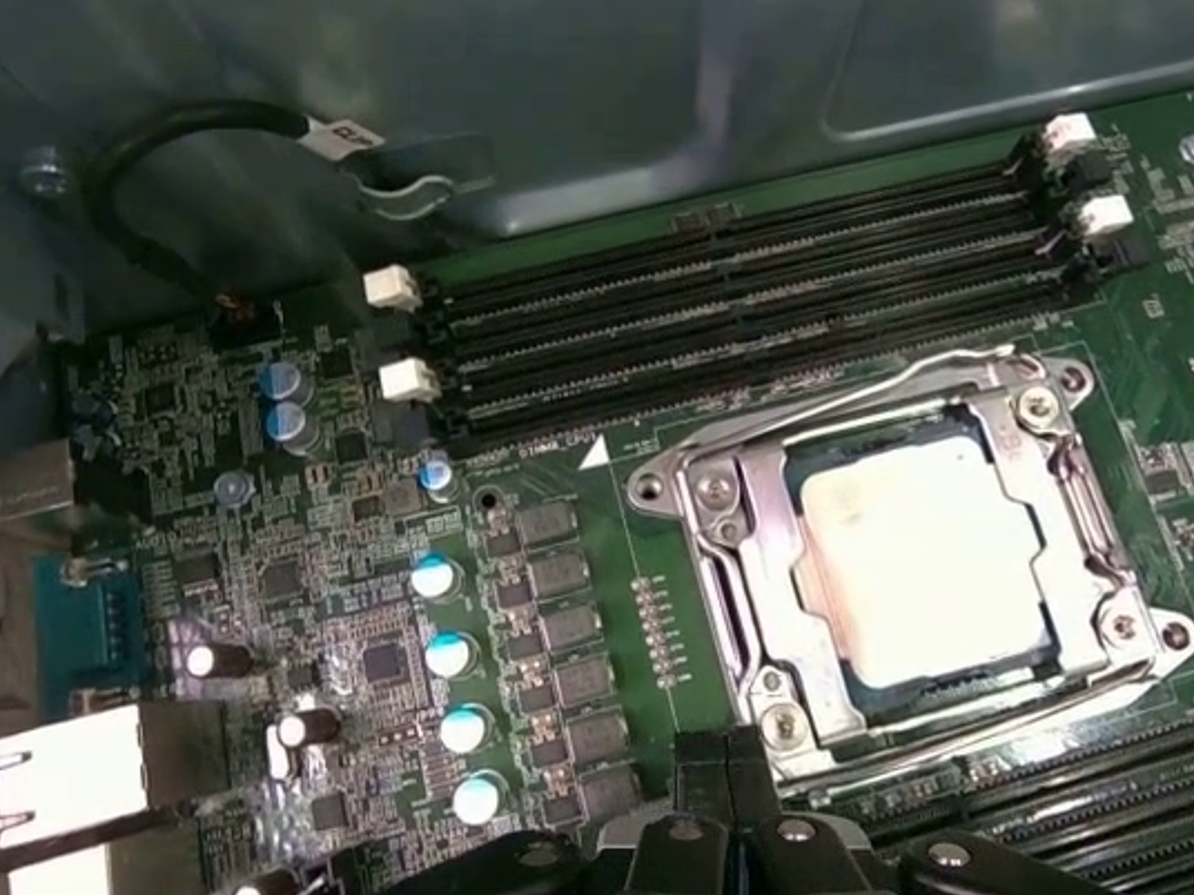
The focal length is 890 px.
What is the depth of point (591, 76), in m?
0.160
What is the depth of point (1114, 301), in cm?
19.6
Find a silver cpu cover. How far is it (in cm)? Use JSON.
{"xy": [921, 586], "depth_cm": 17.0}
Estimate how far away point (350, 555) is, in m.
0.176
